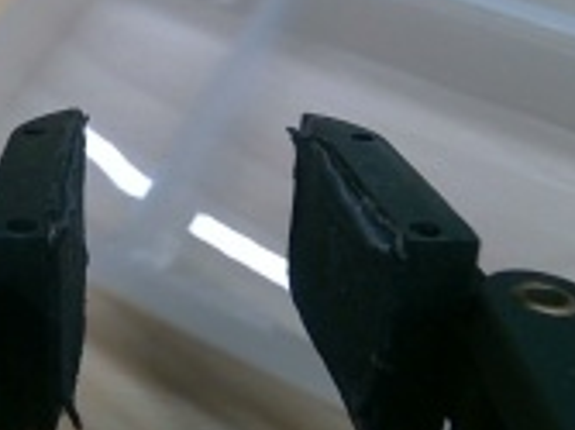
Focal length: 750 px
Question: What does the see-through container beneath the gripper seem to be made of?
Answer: clear plastic

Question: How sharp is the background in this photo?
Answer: The background is blurry and soft, with little fine detail.

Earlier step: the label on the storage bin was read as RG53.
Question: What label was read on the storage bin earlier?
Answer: RG53

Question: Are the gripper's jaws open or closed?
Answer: open

Question: How far from the spot @ (x=246, y=108) is the spot at pixel (x=342, y=153)? (Unit: centimetres) No need to be exact.
Answer: around 6 cm

Question: The spot at pixel (x=342, y=153): more than 5 cm from the lens or not? (Y/N)
Answer: Y

